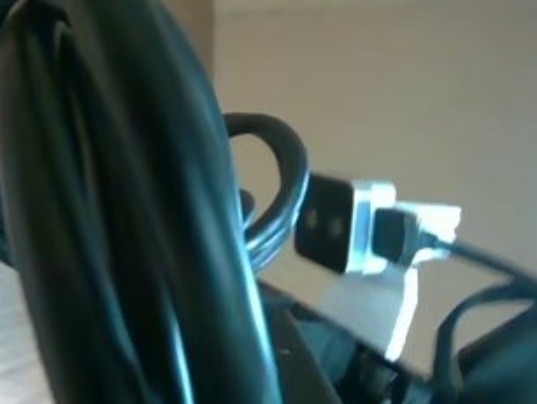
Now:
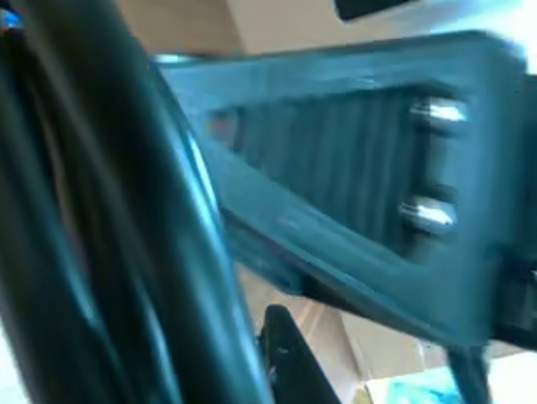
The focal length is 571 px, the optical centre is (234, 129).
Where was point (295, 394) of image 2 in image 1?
on the gripper
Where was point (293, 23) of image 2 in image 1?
[263, 96]
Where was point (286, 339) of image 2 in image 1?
on the gripper
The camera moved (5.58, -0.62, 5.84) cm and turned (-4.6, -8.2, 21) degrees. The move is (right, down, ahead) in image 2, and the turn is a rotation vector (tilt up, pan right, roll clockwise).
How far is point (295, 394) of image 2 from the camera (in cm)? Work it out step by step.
In image 1: it moves with the camera, so can't triangulate
Estimated depth: about 6.4 cm
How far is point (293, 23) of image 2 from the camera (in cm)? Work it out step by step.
In image 1: (263, 96)
Lens distortion: small
Without the rotation = (263, 96) rotated by (4.6, 8.2, -21) degrees = (322, 26)
Shift in x = 322 - 293 = 29 px
Pixels from centre = 322 - 234 = 88 px
Depth = (focal length * move right - pixels from centre * move ahead) / shift = (571 * 5.58 - 88 * 5.84) / 29 = (3186.18 - 513.92) / 29 = 2672.26 / 29 = 92.1 cm
